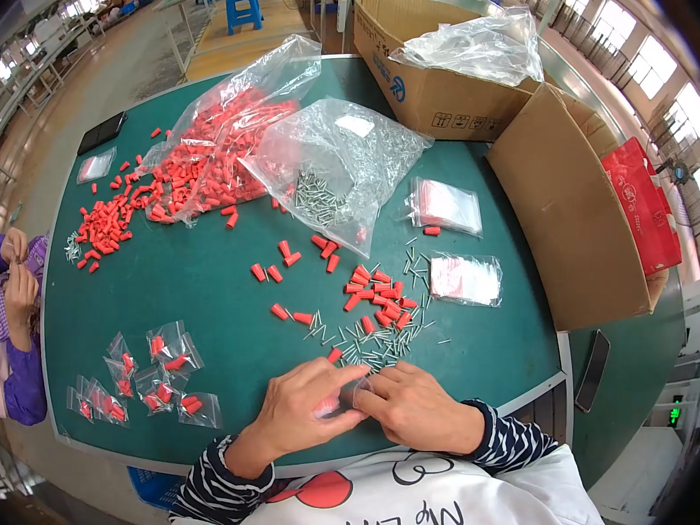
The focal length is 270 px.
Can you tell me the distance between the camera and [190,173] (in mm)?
363

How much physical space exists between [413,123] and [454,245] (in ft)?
0.711

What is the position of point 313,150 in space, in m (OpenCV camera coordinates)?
(-0.053, -0.169, 0.377)

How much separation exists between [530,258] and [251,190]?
0.464 m

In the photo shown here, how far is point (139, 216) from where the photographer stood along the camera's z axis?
0.346 metres

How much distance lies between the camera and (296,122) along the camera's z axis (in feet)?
1.061

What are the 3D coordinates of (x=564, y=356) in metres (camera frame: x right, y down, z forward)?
(0.388, 0.164, 0.343)

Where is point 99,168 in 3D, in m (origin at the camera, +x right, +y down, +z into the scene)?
(-0.528, -0.208, 0.358)

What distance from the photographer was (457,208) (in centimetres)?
38.3

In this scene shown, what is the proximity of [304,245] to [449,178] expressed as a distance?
264 mm

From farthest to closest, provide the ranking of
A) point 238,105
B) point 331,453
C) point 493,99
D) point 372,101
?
1. point 372,101
2. point 238,105
3. point 493,99
4. point 331,453

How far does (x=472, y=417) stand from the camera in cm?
21.9

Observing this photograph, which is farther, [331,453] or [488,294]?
[488,294]

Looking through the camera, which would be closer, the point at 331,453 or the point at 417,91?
the point at 331,453

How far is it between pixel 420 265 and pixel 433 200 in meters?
0.100

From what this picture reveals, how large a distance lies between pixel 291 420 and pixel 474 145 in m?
0.535

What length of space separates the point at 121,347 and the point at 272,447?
0.904 feet

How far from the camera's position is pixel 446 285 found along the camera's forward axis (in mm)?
348

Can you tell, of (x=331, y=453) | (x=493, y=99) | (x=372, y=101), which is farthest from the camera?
(x=372, y=101)

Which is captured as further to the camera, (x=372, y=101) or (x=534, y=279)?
(x=372, y=101)

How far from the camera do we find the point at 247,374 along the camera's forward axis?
295 mm

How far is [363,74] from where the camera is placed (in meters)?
0.500

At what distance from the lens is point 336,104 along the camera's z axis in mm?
406
